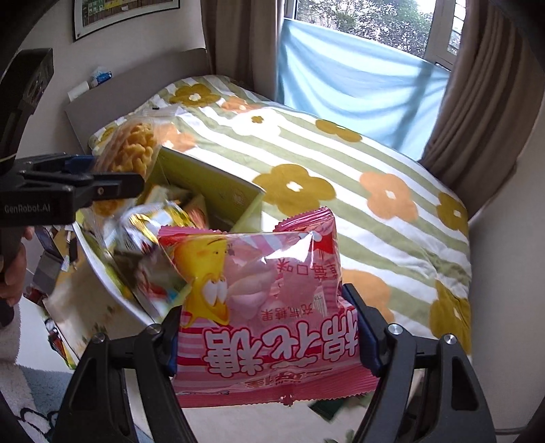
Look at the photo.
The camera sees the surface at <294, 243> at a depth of 9.1cm.
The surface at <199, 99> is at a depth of 98.2cm.
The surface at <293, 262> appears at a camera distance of 8.5cm.
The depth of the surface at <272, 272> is 8.2cm.
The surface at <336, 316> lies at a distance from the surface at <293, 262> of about 2.9cm.
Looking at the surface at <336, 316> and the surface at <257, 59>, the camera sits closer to the surface at <336, 316>.
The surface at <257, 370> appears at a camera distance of 7.2cm.
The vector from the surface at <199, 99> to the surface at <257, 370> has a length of 130.2cm.
